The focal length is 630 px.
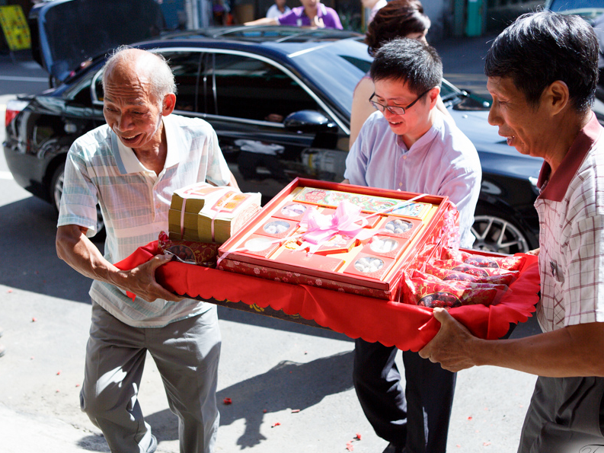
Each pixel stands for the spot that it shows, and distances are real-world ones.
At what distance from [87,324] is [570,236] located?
374 centimetres

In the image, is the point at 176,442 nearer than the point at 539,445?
No

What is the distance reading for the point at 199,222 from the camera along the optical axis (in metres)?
2.11

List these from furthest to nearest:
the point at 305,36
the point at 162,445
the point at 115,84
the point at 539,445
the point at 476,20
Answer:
1. the point at 476,20
2. the point at 305,36
3. the point at 162,445
4. the point at 115,84
5. the point at 539,445

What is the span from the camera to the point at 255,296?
1.95 metres

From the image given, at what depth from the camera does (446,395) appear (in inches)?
97.4

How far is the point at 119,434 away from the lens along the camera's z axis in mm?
2685

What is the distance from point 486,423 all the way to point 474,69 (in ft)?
42.0

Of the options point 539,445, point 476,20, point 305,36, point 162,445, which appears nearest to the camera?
point 539,445

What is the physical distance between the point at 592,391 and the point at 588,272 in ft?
1.46

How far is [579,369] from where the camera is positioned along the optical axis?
148cm

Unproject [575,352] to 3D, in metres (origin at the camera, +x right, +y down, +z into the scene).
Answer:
(0.65, 0.30, 1.46)

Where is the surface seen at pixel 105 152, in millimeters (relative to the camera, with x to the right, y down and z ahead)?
(-755, -284, 2437)

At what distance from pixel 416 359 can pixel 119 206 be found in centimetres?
130

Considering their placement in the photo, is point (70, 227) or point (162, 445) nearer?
point (70, 227)

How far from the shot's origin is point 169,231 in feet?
7.23

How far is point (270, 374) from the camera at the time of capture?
3.84 metres

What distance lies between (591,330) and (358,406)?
2205 mm

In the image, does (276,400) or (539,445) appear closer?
(539,445)

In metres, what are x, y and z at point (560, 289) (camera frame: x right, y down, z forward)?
(0.68, 0.17, 1.64)

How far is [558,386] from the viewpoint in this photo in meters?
1.75

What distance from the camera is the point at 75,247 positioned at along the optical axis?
2391mm

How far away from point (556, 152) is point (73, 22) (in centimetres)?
602
